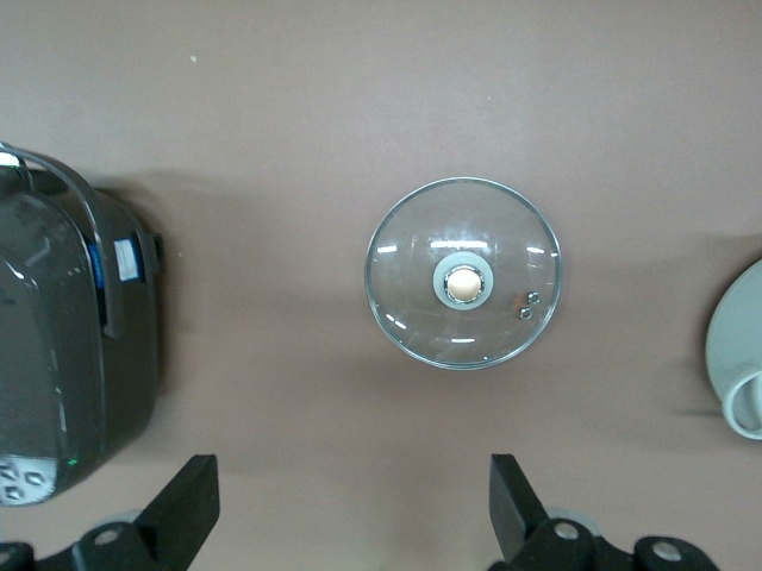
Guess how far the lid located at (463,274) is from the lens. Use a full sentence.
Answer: Measured from the camera, the lid located at (463,274) is 54.2cm away.
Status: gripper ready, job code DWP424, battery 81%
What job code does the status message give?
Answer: The job code is DWP424.
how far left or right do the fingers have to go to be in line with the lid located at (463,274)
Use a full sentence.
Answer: The TCP must translate sideways to align with the lid located at (463,274), by 10.2cm to the right.
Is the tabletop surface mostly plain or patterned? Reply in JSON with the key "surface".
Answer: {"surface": "plain"}
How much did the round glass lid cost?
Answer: The photo doesn't show what the glass lid cost, so I can't tell.
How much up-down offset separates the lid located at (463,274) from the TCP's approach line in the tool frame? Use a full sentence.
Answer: Relative to where the jaws point in the wrist view, the lid located at (463,274) is 4.8cm up.
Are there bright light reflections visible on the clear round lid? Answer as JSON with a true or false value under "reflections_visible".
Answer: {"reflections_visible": true}
